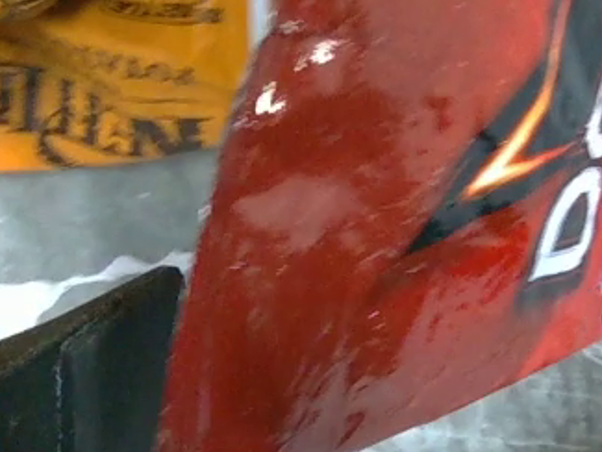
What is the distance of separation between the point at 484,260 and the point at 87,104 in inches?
3.57

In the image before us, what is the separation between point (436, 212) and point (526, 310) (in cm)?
4.4

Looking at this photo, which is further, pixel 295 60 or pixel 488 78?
pixel 488 78

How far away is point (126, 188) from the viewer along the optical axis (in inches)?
7.60

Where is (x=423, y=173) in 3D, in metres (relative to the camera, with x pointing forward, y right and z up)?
(0.111, 0.019, 0.008)

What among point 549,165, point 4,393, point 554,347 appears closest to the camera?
point 4,393

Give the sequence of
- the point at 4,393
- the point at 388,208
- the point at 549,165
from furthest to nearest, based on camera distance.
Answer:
the point at 549,165 > the point at 388,208 > the point at 4,393

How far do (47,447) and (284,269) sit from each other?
36 mm

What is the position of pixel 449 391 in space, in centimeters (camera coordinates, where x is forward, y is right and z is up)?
(13.9, 2.9, -3.2)

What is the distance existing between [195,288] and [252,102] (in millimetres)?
25

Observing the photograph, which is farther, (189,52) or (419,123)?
(189,52)

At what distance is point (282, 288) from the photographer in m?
0.103

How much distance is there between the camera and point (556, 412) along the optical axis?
24.9 cm

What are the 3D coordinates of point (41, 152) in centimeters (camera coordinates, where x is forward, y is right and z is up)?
(17.4, -5.7, 1.7)

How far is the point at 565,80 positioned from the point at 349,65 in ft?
0.170

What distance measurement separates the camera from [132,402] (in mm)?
124

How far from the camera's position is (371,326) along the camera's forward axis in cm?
11.6

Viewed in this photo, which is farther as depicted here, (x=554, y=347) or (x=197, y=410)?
(x=554, y=347)

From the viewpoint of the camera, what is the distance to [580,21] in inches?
5.03

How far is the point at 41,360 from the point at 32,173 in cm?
9.8

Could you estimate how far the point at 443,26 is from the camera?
105 millimetres

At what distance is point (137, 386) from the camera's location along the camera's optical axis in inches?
4.99

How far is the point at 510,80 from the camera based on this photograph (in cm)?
11.7
